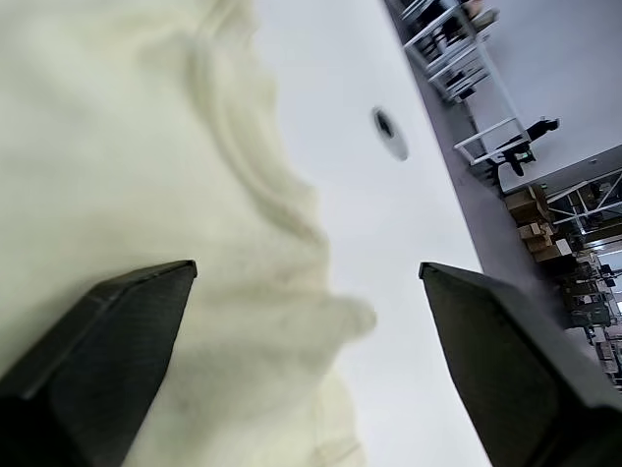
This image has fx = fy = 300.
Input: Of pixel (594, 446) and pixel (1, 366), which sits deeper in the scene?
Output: Pixel (1, 366).
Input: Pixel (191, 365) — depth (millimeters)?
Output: Roughly 89 millimeters.
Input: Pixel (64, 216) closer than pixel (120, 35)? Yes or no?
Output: Yes.
